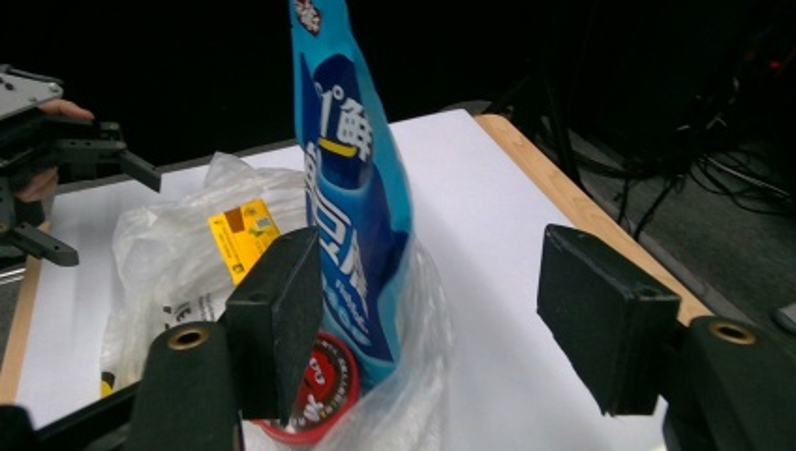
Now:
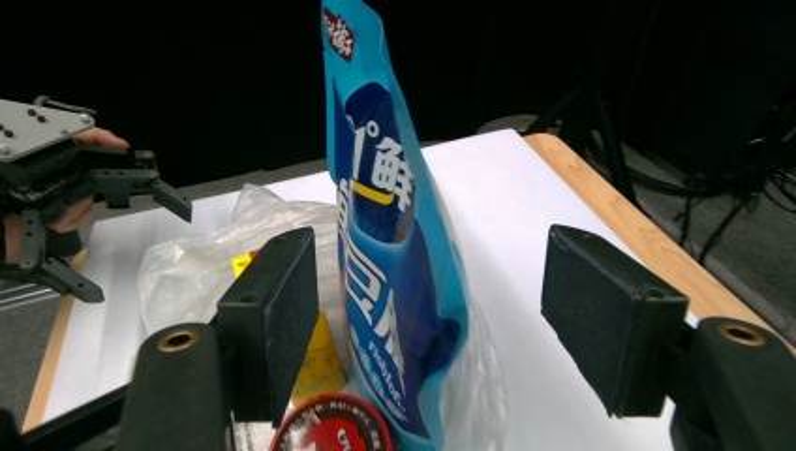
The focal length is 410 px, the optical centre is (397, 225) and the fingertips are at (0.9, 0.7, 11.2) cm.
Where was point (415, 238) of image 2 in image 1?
[374, 180]
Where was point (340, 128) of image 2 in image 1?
[307, 94]
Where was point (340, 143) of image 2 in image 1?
[307, 107]
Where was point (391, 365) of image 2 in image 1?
[355, 296]
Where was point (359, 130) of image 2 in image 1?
[326, 94]
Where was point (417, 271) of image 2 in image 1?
[376, 206]
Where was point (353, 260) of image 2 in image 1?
[321, 209]
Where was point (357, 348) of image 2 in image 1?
[325, 289]
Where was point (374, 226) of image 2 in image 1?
[339, 176]
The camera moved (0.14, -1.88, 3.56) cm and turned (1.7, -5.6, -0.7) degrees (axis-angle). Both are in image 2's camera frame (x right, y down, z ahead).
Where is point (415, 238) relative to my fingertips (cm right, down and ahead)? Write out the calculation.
In image 1: (374, 180)
Lens distortion: small
With the camera's turn undone = (374, 180) rotated by (-1.7, 5.6, 0.7) degrees = (415, 192)
Shift in y = 192 − 238 = -46 px
Pixels from centre = 192 − 225 = -33 px
Depth = (focal length × move down − pixels from centre × move ahead) / shift = (410 × (-1.88) − (-33) × 3.56) / (-46) = (-770.8 − (-117.48)) / (-46) = -653.32 / (-46) = 14.2 cm
Right of the camera = (x − centre x) × depth / focal length = (415 − 397) × 14.2 / 410 = 0.6 cm
Down from the camera = (y − centre y) × depth / focal length = (238 − 225) × 14.2 / 410 = 0.5 cm
Offset = (right, down, depth) − fingertips = (0.6, 0.5, 14.2) − (0.9, 0.7, 11.2) = (-0.3, -0.2, 3.0) cm
Between the fingers? no
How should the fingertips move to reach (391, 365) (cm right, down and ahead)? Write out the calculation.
In image 1: (355, 296)
Lens distortion: small
With the camera's turn undone = (355, 296) rotated by (-1.7, 5.6, 0.7) degrees = (394, 308)
Shift in y = 308 − 365 = -57 px
Pixels from centre = 308 − 225 = 83 px
Depth = (focal length × move down − pixels from centre × move ahead) / shift = (410 × (-1.88) − 83 × 3.56) / (-57) = (-770.8 − 295.48) / (-57) = -1066.28 / (-57) = 18.7 cm
Right of the camera = (x − centre x) × depth / focal length = (391 − 397) × 18.7 / 410 = -0.3 cm
Down from the camera = (y − centre y) × depth / focal length = (365 − 225) × 18.7 / 410 = 6.4 cm
Offset = (right, down, depth) − fingertips = (-0.3, 6.4, 18.7) − (0.9, 0.7, 11.2) = (-1.2, 5.7, 7.5) cm
Between the fingers? no
